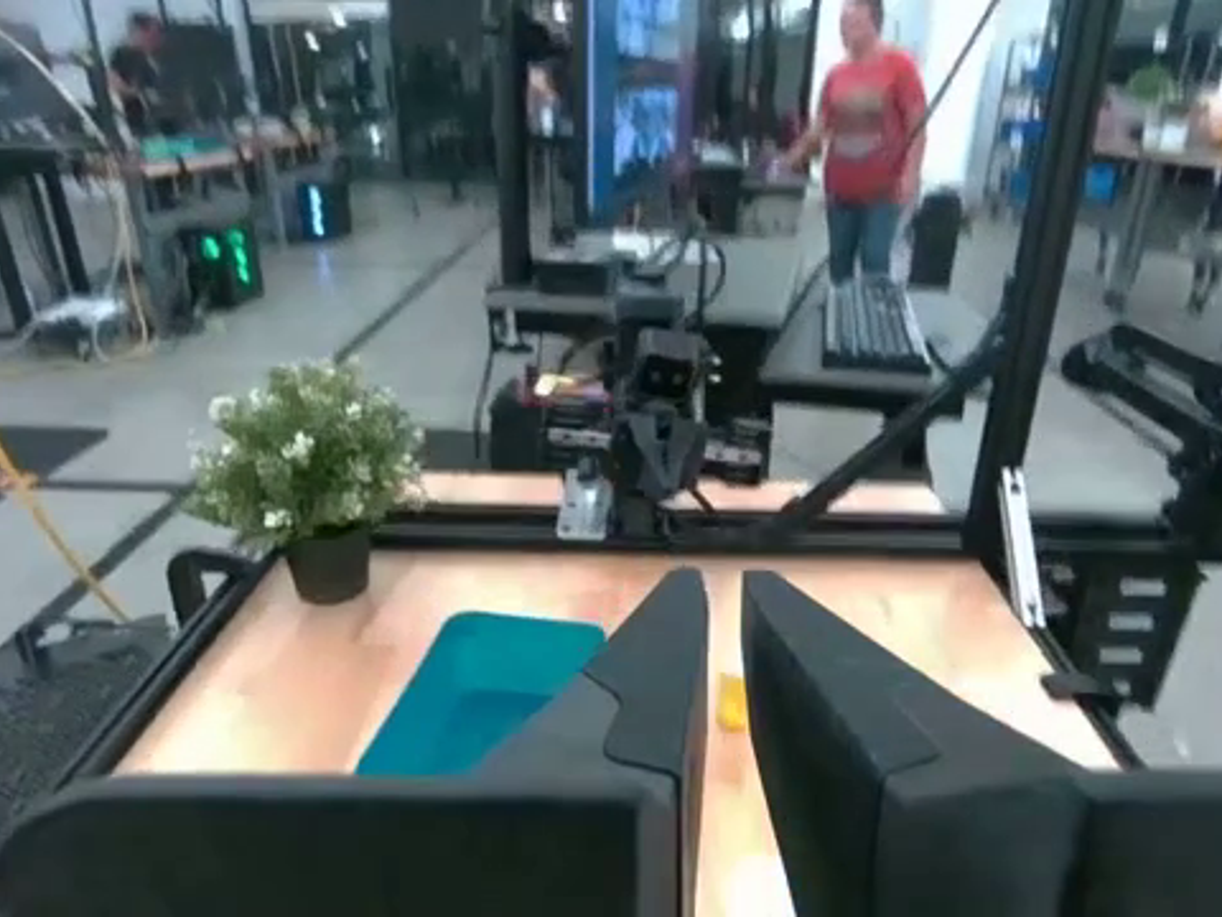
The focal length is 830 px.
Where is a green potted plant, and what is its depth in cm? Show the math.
Location: (306, 472)
Edge pixels: (218, 398), (377, 520)
Size in pixels = √((377 − 218)² + (520 − 398)²) = 200 px
Physical size ≈ 16.0 cm
Distance from the camera = focal length × physical size / size in pixels = 830 × 16.0 / 200 = 66.4 cm
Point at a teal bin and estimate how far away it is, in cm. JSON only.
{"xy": [500, 663], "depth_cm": 64.3}
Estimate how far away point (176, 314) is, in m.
4.211
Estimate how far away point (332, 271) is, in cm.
518.8
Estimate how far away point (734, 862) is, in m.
0.514
